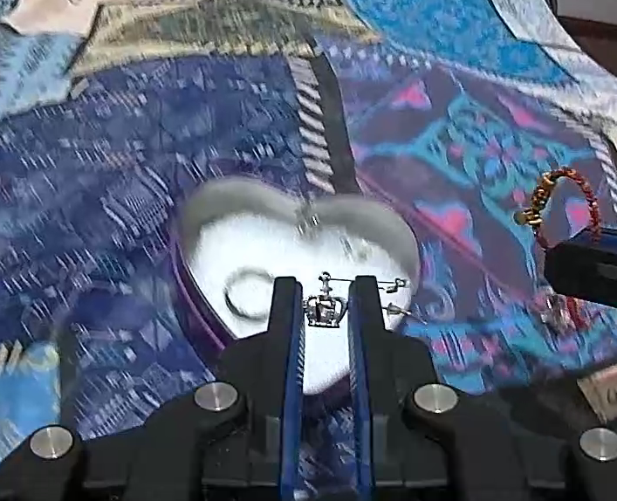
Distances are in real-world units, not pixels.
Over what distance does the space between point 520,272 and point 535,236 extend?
0.03m

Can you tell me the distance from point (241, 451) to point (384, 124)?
24.1cm

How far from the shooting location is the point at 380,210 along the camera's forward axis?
23.1cm

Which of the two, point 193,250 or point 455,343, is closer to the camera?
point 193,250

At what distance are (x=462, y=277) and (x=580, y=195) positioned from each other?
0.353ft

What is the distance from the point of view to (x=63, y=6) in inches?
16.10

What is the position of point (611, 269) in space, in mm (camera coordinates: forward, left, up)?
(152, -96, -9)

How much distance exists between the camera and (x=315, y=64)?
31.0cm

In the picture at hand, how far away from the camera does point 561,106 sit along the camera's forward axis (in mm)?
379

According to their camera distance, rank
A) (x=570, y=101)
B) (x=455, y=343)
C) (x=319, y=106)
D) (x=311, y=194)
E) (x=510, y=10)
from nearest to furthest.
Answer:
(x=455, y=343) → (x=311, y=194) → (x=319, y=106) → (x=570, y=101) → (x=510, y=10)

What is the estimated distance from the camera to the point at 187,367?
7.91 inches

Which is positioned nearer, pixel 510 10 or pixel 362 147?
pixel 362 147

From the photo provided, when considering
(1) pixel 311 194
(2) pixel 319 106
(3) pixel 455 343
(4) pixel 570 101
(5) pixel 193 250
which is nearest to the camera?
(5) pixel 193 250

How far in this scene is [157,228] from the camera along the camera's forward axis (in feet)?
0.75

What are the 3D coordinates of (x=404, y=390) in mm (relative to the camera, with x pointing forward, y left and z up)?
(88, -16, -24)

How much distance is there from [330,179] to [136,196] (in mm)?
97

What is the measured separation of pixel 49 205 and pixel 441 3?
1.715 ft

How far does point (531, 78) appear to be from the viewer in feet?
1.61

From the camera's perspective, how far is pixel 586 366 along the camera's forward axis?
0.24m

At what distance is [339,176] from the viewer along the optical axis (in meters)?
0.27

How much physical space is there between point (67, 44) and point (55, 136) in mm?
131

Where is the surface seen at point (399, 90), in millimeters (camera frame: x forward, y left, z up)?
(309, -55, 96)
